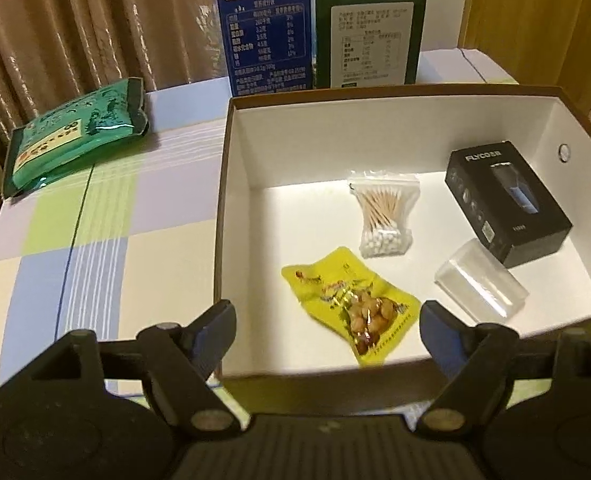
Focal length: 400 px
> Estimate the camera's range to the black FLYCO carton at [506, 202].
approximately 33.5 centimetres
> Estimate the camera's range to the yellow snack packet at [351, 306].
approximately 31.7 centimetres
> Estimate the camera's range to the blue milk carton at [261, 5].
approximately 33.7 centimetres
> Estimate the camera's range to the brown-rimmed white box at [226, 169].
approximately 29.0 centimetres
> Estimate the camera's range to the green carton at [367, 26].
approximately 36.8 centimetres
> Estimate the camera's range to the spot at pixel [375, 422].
approximately 6.1 centimetres
